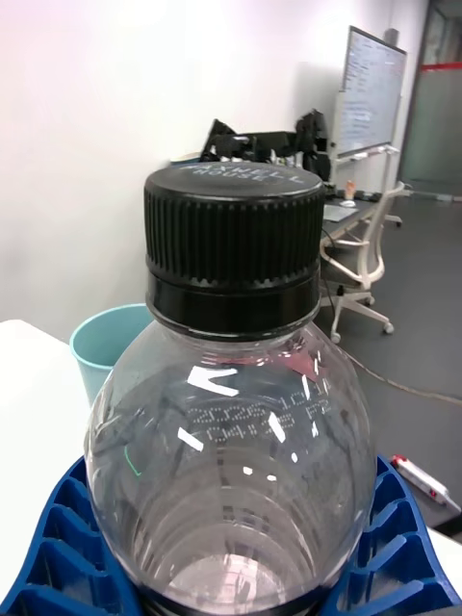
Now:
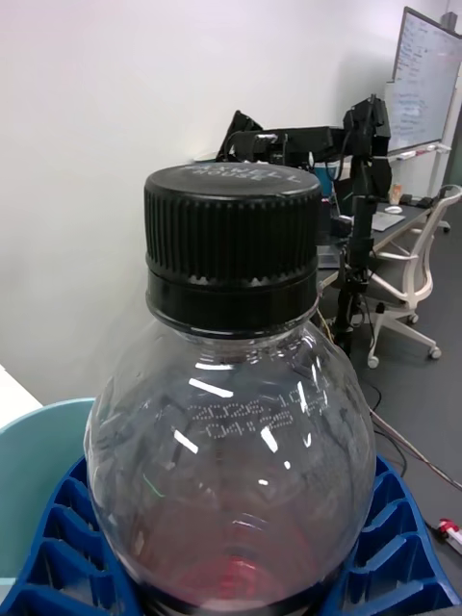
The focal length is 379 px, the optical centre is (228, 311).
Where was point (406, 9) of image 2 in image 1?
[351, 27]
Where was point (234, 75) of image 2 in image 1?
[203, 85]
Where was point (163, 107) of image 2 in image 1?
[142, 113]
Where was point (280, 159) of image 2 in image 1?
[251, 155]
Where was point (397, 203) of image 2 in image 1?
[351, 198]
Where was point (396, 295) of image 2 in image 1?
[351, 277]
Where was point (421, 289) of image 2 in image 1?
[373, 271]
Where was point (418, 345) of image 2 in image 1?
[374, 323]
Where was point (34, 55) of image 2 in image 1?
[32, 69]
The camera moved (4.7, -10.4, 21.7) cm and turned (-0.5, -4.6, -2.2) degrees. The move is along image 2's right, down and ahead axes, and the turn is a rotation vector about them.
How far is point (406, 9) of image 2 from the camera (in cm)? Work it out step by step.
Same point in image 1: (351, 27)
Lens distortion: too large to triangulate
Depth by eye ≈ 244.2 cm
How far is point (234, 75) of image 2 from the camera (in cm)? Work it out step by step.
Same point in image 1: (203, 85)
Lens distortion: small
Without the rotation = (203, 85) rotated by (0.5, 4.6, 2.2) degrees = (242, 81)
Parallax in x = 242 − 234 = 8 px, too small to triangulate
Depth by eye ≈ 183.6 cm
